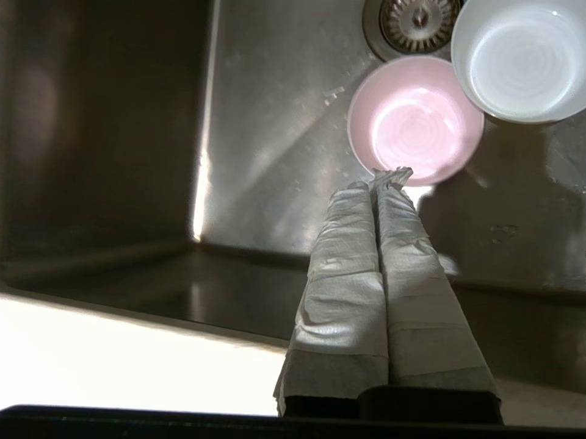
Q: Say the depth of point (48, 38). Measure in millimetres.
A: 295 mm
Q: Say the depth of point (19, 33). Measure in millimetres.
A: 279 mm
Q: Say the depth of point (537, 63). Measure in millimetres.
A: 293 mm
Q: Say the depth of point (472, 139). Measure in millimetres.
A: 337 mm
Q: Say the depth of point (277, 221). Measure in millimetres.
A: 423 mm
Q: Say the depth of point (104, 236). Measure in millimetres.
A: 355 mm
